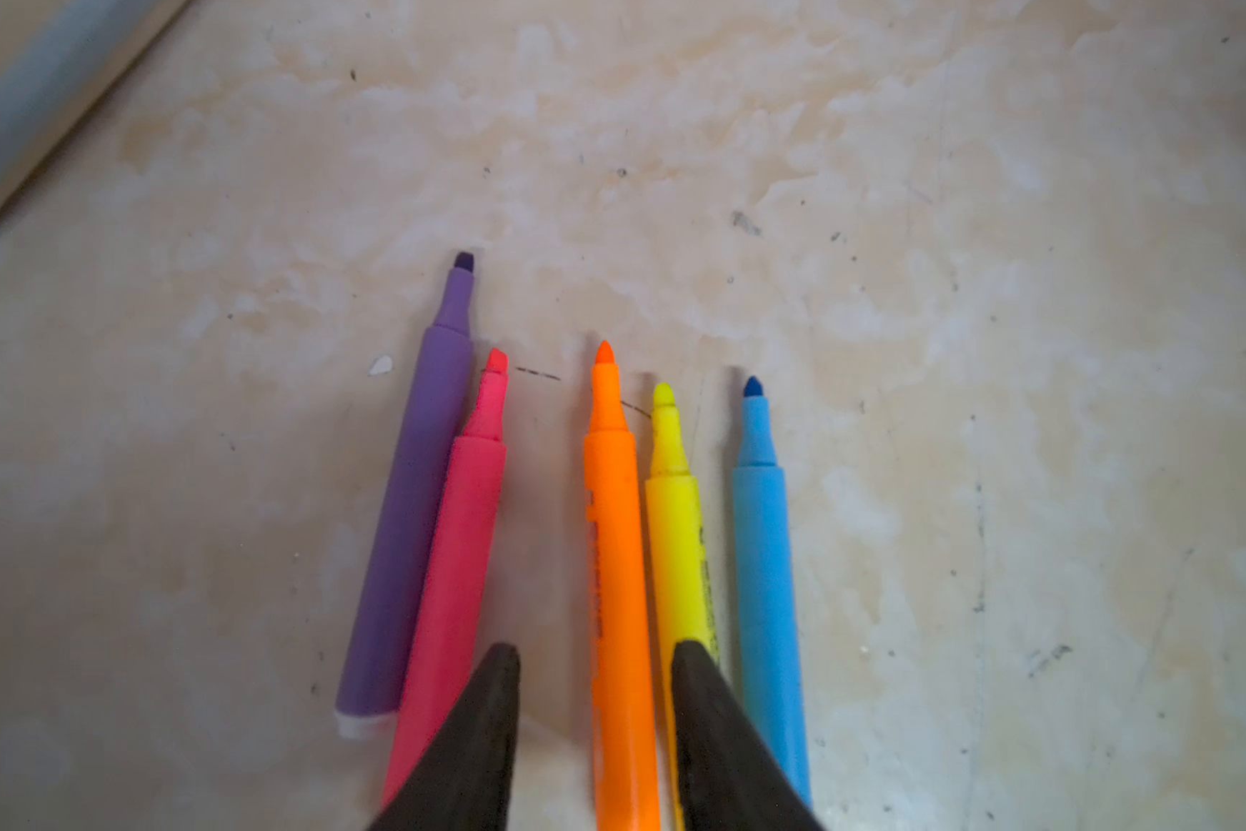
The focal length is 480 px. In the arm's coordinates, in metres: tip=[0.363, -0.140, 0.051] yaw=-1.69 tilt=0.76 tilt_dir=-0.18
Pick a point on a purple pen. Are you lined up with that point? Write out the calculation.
Purple pen: pixel (391, 594)
Going straight down, the gripper lands at: (585, 641)
Offset right in the image ≈ -0.048 m
Offset up in the image ≈ 0.011 m
Image right, in the arm's axes = (cos(yaw), sin(yaw)) = (cos(-1.69), sin(-1.69)) = (-0.119, -0.993)
Image up, in the arm's axes = (-sin(yaw), cos(yaw)) = (0.993, -0.119)
Move = offset right × image right + offset up × image up = -0.048 × (-0.119, -0.993) + 0.011 × (0.993, -0.119) = (0.017, 0.046) m
New position = tip + move = (0.363, -0.140) + (0.017, 0.046) = (0.380, -0.094) m
Distance to move = √(0.017² + 0.046²) = 0.049 m
Lined up (within 0.02 m)? 0.049 ≥ 0.02, so no
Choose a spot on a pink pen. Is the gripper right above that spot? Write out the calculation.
Pink pen: pixel (453, 588)
Going straight down, the gripper lands at: (585, 641)
Offset right in the image ≈ -0.033 m
Offset up in the image ≈ 0.013 m
Image right, in the arm's axes = (cos(yaw), sin(yaw)) = (cos(-1.69), sin(-1.69)) = (-0.119, -0.993)
Image up, in the arm's axes = (-sin(yaw), cos(yaw)) = (0.993, -0.119)
Move = offset right × image right + offset up × image up = -0.033 × (-0.119, -0.993) + 0.013 × (0.993, -0.119) = (0.017, 0.031) m
New position = tip + move = (0.363, -0.140) + (0.017, 0.031) = (0.380, -0.109) m
Distance to move = √(0.017² + 0.031²) = 0.035 m
Lined up (within 0.02 m)? 0.035 ≥ 0.02, so no
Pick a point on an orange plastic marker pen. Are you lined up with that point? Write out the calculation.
Orange plastic marker pen: pixel (624, 713)
Going straight down, the gripper lands at: (585, 641)
Offset right in the image ≈ 0.010 m
Offset up in the image ≈ -0.014 m
Image right, in the arm's axes = (cos(yaw), sin(yaw)) = (cos(-1.69), sin(-1.69)) = (-0.119, -0.993)
Image up, in the arm's axes = (-sin(yaw), cos(yaw)) = (0.993, -0.119)
Move = offset right × image right + offset up × image up = 0.010 × (-0.119, -0.993) + (-0.014) × (0.993, -0.119) = (-0.015, -0.008) m
New position = tip + move = (0.363, -0.140) + (-0.015, -0.008) = (0.348, -0.148) m
Distance to move = √((-0.015)² + (-0.008)²) = 0.017 m
Lined up (within 0.02 m)? 0.017 < 0.02, so yes
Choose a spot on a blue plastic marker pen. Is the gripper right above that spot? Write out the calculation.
Blue plastic marker pen: pixel (772, 683)
Going straight down, the gripper lands at: (585, 641)
Offset right in the image ≈ 0.047 m
Offset up in the image ≈ -0.009 m
Image right, in the arm's axes = (cos(yaw), sin(yaw)) = (cos(-1.69), sin(-1.69)) = (-0.119, -0.993)
Image up, in the arm's axes = (-sin(yaw), cos(yaw)) = (0.993, -0.119)
Move = offset right × image right + offset up × image up = 0.047 × (-0.119, -0.993) + (-0.009) × (0.993, -0.119) = (-0.015, -0.046) m
New position = tip + move = (0.363, -0.140) + (-0.015, -0.046) = (0.348, -0.186) m
Distance to move = √((-0.015)² + (-0.046)²) = 0.048 m
Lined up (within 0.02 m)? 0.048 ≥ 0.02, so no
